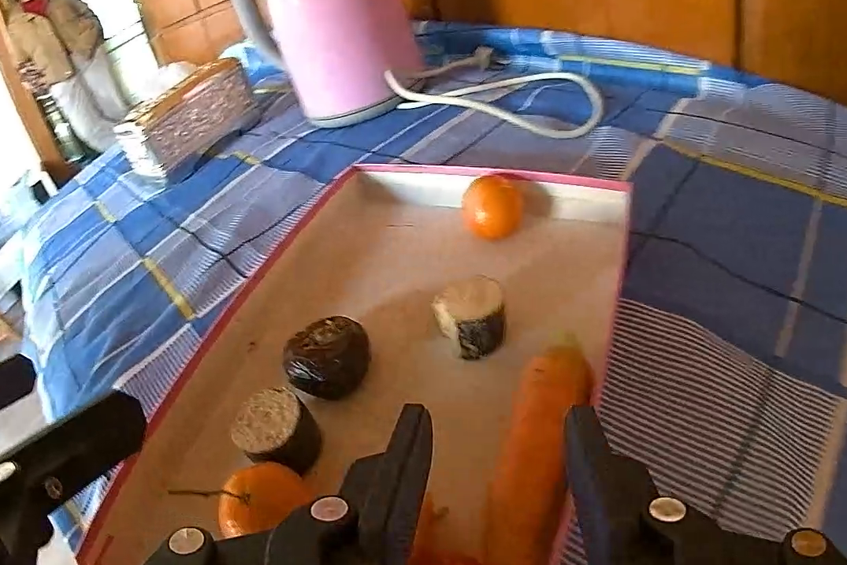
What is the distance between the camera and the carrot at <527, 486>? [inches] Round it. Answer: 6 inches.
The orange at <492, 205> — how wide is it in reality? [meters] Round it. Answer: 0.04 meters.
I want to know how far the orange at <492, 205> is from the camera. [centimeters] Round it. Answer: 27 centimeters.
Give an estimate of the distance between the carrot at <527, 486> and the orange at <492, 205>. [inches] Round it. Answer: 6 inches.
